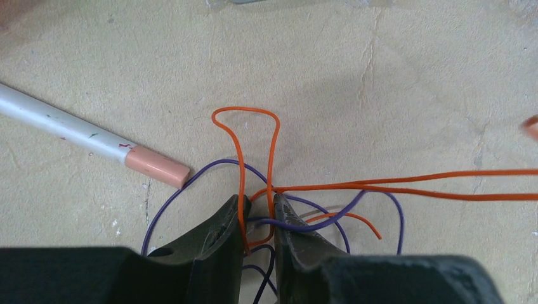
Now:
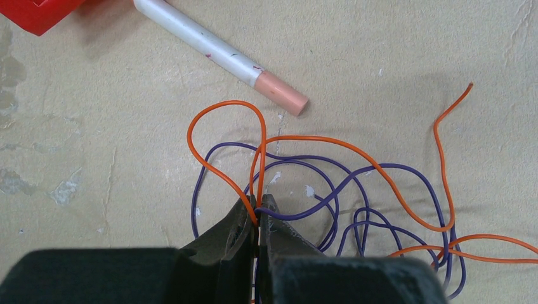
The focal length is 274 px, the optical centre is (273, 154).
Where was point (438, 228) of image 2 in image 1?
hidden
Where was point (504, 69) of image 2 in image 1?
[360, 110]
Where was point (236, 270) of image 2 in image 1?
on the gripper
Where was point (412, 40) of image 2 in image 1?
[272, 90]
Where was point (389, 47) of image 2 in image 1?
[251, 99]
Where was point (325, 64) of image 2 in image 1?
[187, 124]
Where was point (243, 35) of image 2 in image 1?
[88, 101]
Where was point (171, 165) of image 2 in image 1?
hidden
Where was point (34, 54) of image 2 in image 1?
out of view
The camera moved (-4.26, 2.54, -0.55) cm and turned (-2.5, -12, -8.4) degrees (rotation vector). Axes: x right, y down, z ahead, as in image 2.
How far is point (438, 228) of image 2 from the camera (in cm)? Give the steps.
In image 1: hidden, so can't triangulate
Estimated depth ≈ 15.6 cm
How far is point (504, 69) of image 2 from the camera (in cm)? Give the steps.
In image 1: (360, 110)
Lens distortion: small
With the camera's turn undone = (360, 110) rotated by (2.5, 12, 8.4) degrees = (437, 112)
Parallax in x = 437 - 504 = -67 px
Pixels from centre = 437 - 273 = 164 px
Depth = (focal length · move right - pixels from centre · move ahead) / parallax = (274 · (-4.26) - 164 · (-0.55)) / (-67) = (-1167.24 - (-90.2)) / (-67) = -1077.04 / (-67) = 16.1 cm
